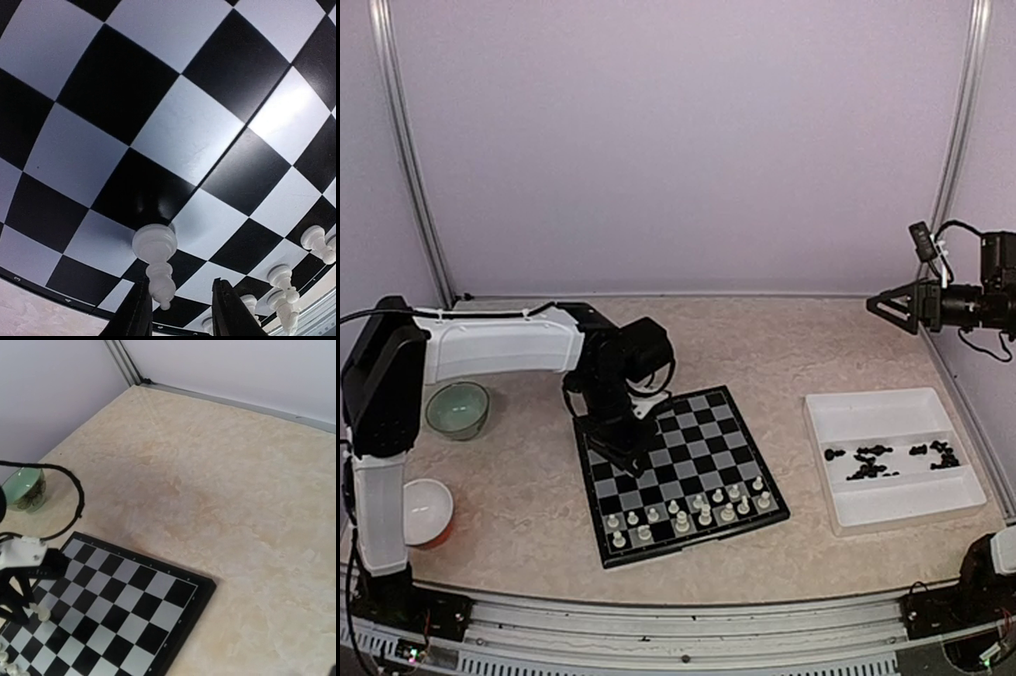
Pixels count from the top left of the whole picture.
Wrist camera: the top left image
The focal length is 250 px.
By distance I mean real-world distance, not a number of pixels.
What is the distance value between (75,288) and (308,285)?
162 mm

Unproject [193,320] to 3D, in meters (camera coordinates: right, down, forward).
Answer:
(0.016, 0.102, 0.145)

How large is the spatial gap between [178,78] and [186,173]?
0.04m

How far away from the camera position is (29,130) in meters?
0.08

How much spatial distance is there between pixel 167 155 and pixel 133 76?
3.1cm

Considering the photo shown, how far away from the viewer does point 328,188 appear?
0.11 meters

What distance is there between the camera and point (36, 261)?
107mm

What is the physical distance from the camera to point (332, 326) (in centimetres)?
24.7

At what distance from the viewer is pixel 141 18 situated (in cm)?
7.1

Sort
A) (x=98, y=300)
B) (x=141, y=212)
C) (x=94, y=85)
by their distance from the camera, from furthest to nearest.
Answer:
(x=98, y=300) > (x=141, y=212) > (x=94, y=85)

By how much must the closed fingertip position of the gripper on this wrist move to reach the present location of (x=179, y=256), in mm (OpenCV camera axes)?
(0, -8, 22)

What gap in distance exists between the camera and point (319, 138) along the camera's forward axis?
9.9cm

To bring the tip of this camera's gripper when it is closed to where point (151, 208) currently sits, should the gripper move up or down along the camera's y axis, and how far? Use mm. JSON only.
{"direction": "up", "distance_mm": 34}

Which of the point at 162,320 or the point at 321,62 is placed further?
the point at 162,320

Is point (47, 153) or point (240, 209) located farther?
point (240, 209)

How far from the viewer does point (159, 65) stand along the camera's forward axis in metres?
0.08

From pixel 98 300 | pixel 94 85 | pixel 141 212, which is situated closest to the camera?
pixel 94 85

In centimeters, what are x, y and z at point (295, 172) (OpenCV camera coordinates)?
(5.9, 0.2, 10.5)

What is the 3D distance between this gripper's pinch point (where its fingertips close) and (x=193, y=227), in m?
0.03

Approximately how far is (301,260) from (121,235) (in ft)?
0.37

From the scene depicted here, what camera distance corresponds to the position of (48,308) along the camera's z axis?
147 mm

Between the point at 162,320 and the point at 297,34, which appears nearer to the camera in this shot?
the point at 297,34

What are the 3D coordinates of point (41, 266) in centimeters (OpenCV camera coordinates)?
(-6.5, 5.0, 10.8)

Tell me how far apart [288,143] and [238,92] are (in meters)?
0.03

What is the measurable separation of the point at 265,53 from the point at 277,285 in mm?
128

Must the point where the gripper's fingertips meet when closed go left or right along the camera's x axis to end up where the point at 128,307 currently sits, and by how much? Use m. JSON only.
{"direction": "left", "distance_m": 0.019}

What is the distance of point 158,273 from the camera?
8.9 cm
